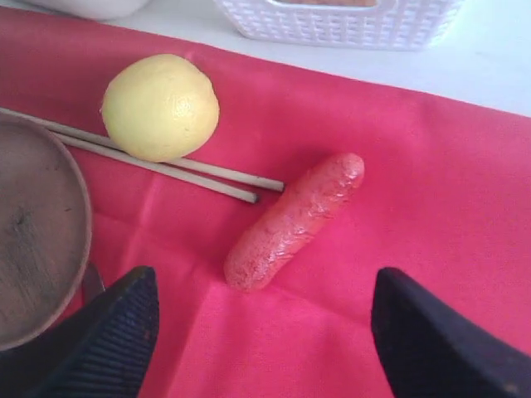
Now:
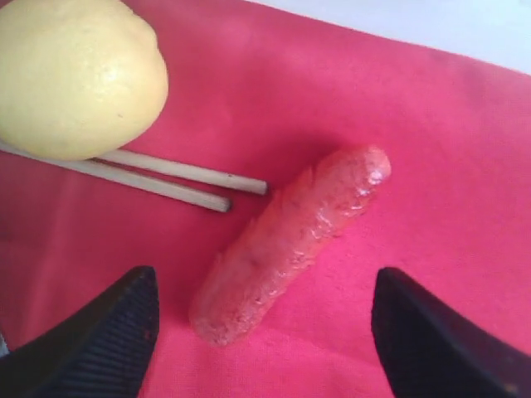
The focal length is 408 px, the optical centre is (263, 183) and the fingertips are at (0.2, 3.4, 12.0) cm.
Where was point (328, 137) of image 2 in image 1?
[325, 149]
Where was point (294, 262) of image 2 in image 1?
[295, 233]
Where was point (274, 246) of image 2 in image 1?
[281, 222]
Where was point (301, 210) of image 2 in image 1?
[300, 195]
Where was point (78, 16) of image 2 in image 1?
[167, 72]
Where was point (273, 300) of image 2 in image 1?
[282, 261]
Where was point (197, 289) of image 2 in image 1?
[230, 251]
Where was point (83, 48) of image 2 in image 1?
[168, 89]
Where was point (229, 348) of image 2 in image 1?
[249, 293]
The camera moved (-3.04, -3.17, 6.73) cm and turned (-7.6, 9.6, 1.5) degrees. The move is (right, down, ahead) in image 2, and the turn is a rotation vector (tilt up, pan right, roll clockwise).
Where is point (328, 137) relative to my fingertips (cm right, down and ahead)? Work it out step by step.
Match in image 1: (325, 149)
Lens distortion: small
Without the rotation = (325, 149) rotated by (7.6, -9.6, -1.5) degrees = (255, 93)
Disparity in x = 255 - 328 = -73 px
Pixels from centre = 255 - 263 = -8 px
Depth = (focal length · move right - pixels from centre · move ahead) / disparity = (408 · (-3.04) - (-8) · 6.73) / (-73) = (-1240.32 - (-53.84)) / (-73) = -1186.48 / (-73) = 16.3 cm
Right of the camera = (x - centre x) · depth / focal length = (328 - 263) · 16.3 / 408 = 2.6 cm
Down from the camera = (y - centre y) · depth / focal length = (137 - 183) · 16.3 / 408 = -1.8 cm
Offset = (right, down, depth) - fingertips = (2.6, -1.8, 16.3) - (0.2, 3.4, 12.0) = (2.4, -5.2, 4.3) cm
Between the fingers? no
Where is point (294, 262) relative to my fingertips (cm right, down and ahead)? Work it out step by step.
Match in image 1: (295, 233)
Lens distortion: small
Without the rotation = (295, 233) rotated by (7.6, -9.6, -1.5) degrees = (227, 179)
Disparity in y = 179 - 262 = -83 px
Pixels from centre = 179 - 183 = -4 px
Depth = (focal length · move down - pixels from centre · move ahead) / disparity = (408 · (-3.17) - (-4) · 6.73) / (-83) = (-1293.36 - (-26.92)) / (-83) = -1266.44 / (-83) = 15.3 cm
Right of the camera = (x - centre x) · depth / focal length = (294 - 263) · 15.3 / 408 = 1.2 cm
Down from the camera = (y - centre y) · depth / focal length = (262 - 183) · 15.3 / 408 = 3.0 cm
Offset = (right, down, depth) - fingertips = (1.2, 3.0, 15.3) - (0.2, 3.4, 12.0) = (1.0, -0.4, 3.3) cm
Between the fingers? no
